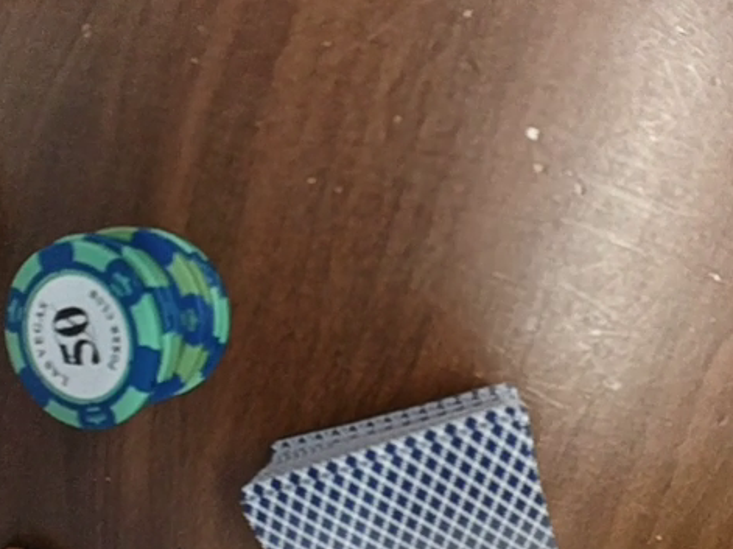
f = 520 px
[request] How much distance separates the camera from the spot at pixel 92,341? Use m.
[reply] About 0.097 m.
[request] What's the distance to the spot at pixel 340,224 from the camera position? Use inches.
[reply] About 4.6 in.
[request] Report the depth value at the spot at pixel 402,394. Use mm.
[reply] About 121 mm.
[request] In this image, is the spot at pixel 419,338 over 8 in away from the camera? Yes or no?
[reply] No.
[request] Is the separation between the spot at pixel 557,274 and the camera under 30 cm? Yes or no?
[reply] Yes.
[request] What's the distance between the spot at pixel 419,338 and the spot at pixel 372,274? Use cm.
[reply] About 1.8 cm.
